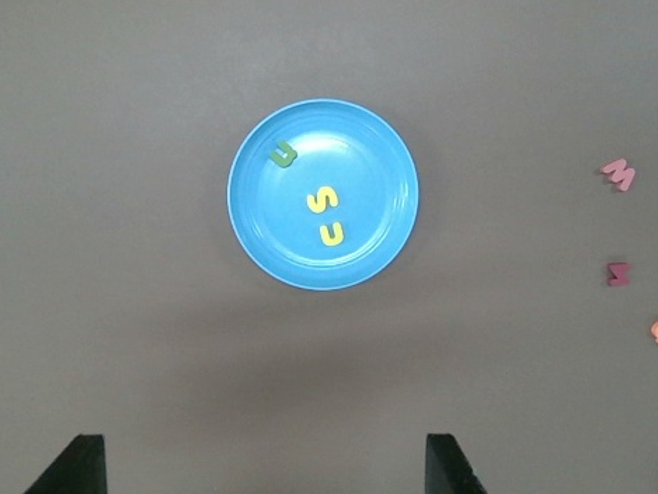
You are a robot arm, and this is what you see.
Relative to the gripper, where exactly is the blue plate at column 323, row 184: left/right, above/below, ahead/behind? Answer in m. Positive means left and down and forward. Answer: -0.032, -0.085, +0.423
